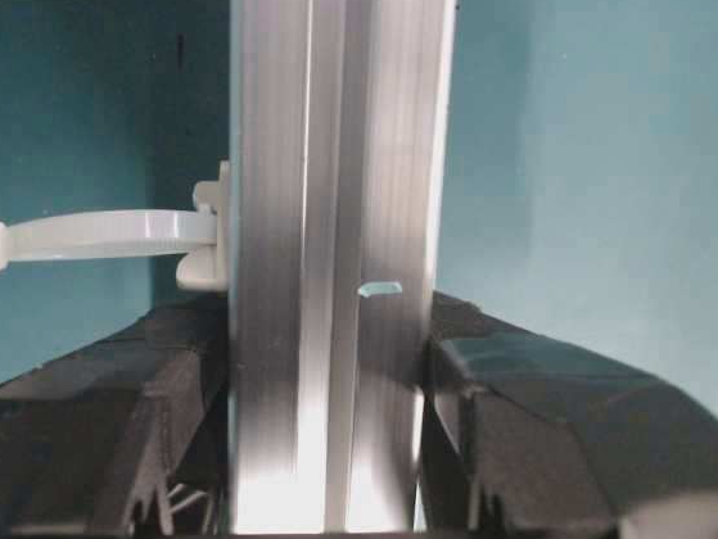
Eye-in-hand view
In terms of distance to the camera, which is greater: the spot at (x=308, y=268) or the spot at (x=465, y=60)?
Answer:
The spot at (x=465, y=60).
Where in the image can you see the rail?
Answer:
(x=333, y=143)
The spot at (x=654, y=194) — depth? No need to be exact.
Answer:
Approximately 17 cm.
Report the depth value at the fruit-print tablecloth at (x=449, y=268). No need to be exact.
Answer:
Not in frame.
